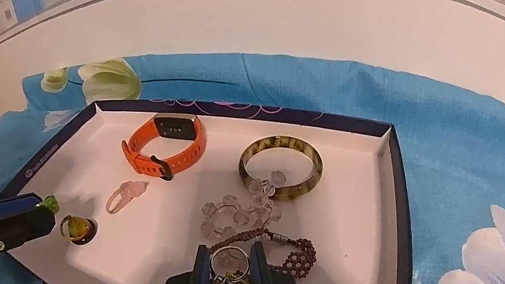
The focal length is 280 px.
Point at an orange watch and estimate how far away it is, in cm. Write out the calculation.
Location: (184, 126)
Edge pixels: (133, 167), (200, 122)
Size in the image = √((200 − 133)² + (167 − 122)²) = 81 px
Actual size ≈ 6.6 cm
Distance from the camera = focal length × actual size ÷ size in the image = 280 × 6.6 ÷ 81 = 22.8 cm
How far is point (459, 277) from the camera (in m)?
0.12
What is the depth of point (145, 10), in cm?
28.5
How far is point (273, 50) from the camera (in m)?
0.27
